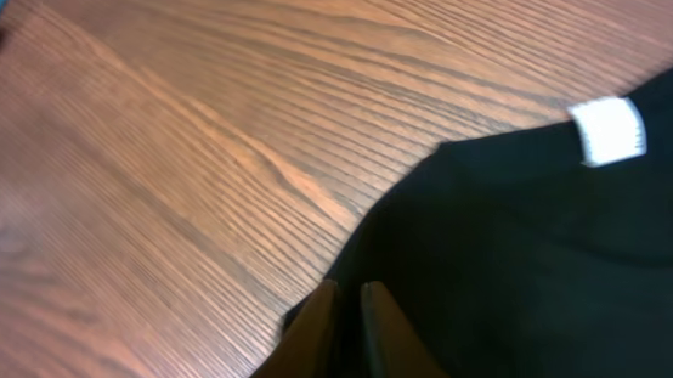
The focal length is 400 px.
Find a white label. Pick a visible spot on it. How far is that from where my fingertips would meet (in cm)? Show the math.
Where the fingertips would meet: at (349, 302), depth ~ 9.5 cm
White label: at (609, 120), depth ~ 21.5 cm
Forward = object depth - fingertip depth = 21.5 - 9.5 = 12.0 cm
Right of the fingertips ~ 14.3 cm
Down from the fingertips ~ -5.5 cm
Distance = sqrt(forward**2 + right**2 + down**2) = sqrt(12.0**2 + 14.3**2 + (-5.5)**2) = 19.5 cm
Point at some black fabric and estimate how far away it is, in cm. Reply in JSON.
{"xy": [556, 264], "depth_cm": 20.9}
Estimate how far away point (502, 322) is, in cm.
21.1
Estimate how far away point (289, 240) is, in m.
0.251
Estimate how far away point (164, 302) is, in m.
0.262
